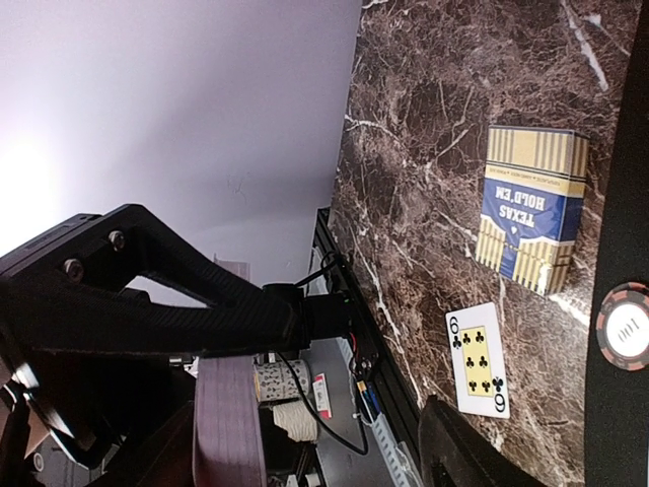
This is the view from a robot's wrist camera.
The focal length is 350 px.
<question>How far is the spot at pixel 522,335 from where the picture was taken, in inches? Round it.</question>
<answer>8 in.</answer>
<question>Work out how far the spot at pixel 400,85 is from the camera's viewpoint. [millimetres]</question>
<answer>327 mm.</answer>
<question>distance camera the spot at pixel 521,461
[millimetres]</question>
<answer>181 mm.</answer>
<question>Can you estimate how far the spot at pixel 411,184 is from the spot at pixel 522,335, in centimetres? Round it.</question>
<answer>18 cm.</answer>
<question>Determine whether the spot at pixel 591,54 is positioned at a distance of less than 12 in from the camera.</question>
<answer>Yes.</answer>
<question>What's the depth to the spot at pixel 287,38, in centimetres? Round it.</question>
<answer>44 cm.</answer>
